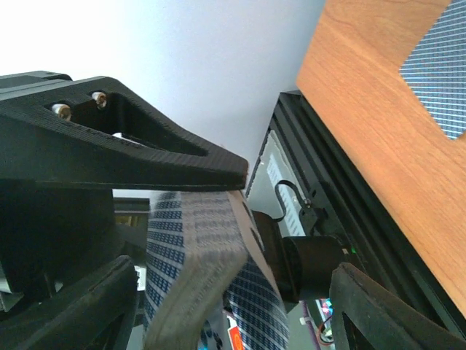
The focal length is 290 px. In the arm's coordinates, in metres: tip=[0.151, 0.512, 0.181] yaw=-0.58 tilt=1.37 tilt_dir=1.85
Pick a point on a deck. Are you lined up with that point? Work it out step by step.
Deck: at (196, 277)
Going straight down, the gripper lands at: (236, 275)
Error right in the image ≈ 0.025 m, ignoring height (the point only appears left of the landing spot because of the viewpoint)
Error up in the image ≈ 0.002 m
Image right, in the arm's axes = (cos(yaw), sin(yaw)) = (cos(-0.58), sin(-0.58)) = (0.836, -0.548)
Image up, in the arm's axes = (-sin(yaw), cos(yaw)) = (0.548, 0.836)
Move = error right × image right + error up × image up = 0.025 × (0.836, -0.548) + 0.002 × (0.548, 0.836) = (0.022, -0.012) m
Goal = tip + move = (0.151, 0.512) + (0.022, -0.012) = (0.173, 0.500) m
Distance to move = √(0.022² + (-0.012)²) = 0.025 m
Lined up (within 0.02 m)? 0.025 ≥ 0.02, so no
